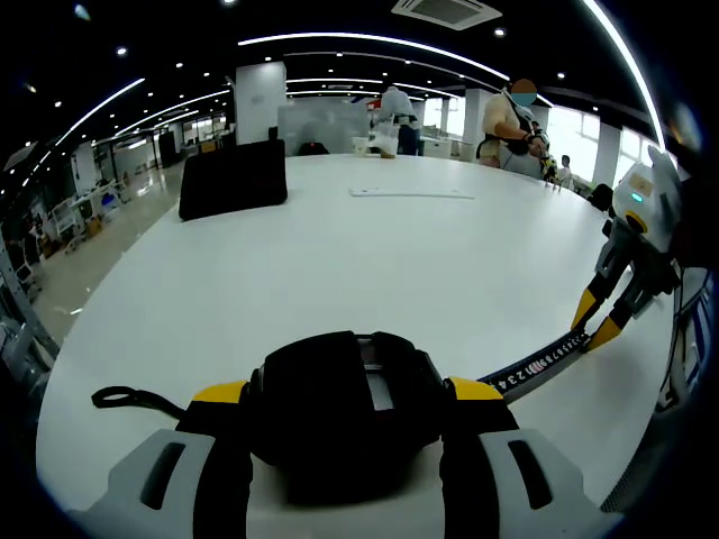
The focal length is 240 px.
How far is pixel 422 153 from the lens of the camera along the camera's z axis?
9.602 feet

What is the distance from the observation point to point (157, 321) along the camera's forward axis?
0.184 m

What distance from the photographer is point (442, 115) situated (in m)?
5.128

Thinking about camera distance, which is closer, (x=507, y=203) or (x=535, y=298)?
(x=535, y=298)

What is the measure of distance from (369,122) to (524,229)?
926 mm

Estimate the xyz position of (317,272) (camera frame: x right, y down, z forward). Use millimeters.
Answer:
(-40, -1, 257)

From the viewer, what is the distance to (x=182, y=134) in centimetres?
399.3

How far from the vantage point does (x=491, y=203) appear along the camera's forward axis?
50.1 cm

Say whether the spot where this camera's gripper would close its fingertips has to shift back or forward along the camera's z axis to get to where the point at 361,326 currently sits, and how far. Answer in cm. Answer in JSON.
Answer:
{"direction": "forward", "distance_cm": 8.3}

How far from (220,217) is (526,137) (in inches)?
58.89

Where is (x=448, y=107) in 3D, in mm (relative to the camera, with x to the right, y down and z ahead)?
(2584, -4545, 4952)

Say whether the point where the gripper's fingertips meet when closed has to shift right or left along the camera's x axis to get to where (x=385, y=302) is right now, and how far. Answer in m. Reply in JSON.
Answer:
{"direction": "right", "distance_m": 0.026}

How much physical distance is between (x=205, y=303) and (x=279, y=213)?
225 mm

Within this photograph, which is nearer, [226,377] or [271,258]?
[226,377]

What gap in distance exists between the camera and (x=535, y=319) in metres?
0.198

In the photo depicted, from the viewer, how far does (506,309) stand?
0.698 feet

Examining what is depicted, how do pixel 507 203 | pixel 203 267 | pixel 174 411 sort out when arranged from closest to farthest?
pixel 174 411 < pixel 203 267 < pixel 507 203

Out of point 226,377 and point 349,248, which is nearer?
point 226,377

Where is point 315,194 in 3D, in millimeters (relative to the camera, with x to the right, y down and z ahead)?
(-81, -164, 472)

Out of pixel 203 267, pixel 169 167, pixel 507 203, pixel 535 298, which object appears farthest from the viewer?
pixel 169 167

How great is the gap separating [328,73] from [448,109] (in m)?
3.348

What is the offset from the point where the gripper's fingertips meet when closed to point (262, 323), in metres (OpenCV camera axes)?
(-0.084, -0.014, 0.080)

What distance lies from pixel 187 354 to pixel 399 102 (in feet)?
9.880

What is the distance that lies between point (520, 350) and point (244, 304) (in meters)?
0.265

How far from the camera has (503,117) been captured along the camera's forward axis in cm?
100.9

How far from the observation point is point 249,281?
241mm

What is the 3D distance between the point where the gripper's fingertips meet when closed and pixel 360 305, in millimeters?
106
